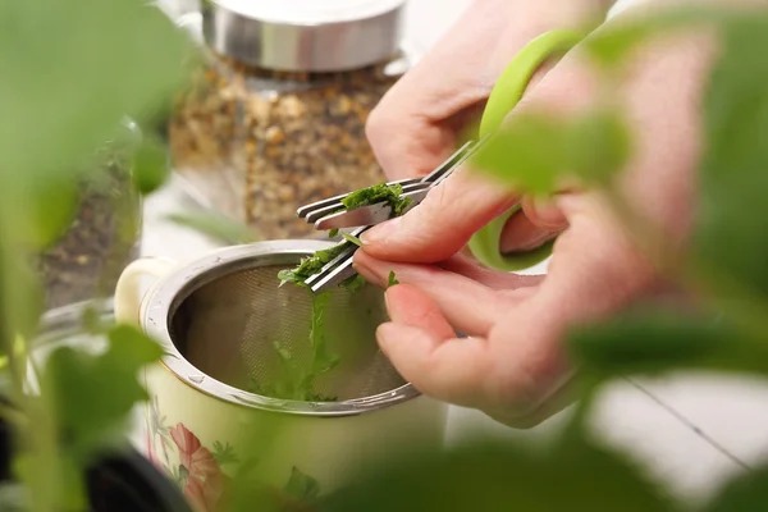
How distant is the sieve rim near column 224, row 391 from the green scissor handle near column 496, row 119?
0.120 m
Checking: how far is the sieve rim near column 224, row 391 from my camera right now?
0.416 m
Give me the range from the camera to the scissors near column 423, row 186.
0.471 m
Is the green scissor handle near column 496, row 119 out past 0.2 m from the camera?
Yes
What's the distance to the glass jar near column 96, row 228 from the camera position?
0.605 m
